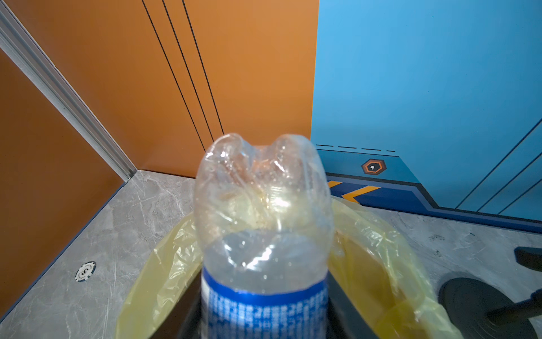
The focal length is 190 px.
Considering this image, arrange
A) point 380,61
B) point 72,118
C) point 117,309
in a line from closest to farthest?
point 380,61, point 117,309, point 72,118

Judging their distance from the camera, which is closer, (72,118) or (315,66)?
(315,66)

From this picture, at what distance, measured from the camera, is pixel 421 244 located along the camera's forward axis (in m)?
0.393

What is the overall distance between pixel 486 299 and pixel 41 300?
846mm

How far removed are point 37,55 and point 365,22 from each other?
668mm

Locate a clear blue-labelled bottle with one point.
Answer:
(264, 219)

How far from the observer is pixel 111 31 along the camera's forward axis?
355mm

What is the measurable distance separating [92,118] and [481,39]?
2.666ft

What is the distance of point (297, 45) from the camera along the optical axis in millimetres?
291

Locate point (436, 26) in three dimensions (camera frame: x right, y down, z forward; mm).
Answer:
(216, -161, 238)

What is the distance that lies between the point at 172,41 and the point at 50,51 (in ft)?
1.080

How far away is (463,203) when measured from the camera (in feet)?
1.334

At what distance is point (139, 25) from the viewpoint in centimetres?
33.4

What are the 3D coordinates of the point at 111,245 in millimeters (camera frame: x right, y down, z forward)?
(-380, 191, 474)

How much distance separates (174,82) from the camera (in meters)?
0.394

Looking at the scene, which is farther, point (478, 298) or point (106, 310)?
point (106, 310)

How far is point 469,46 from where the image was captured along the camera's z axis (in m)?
0.243

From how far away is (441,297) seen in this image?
12.86 inches
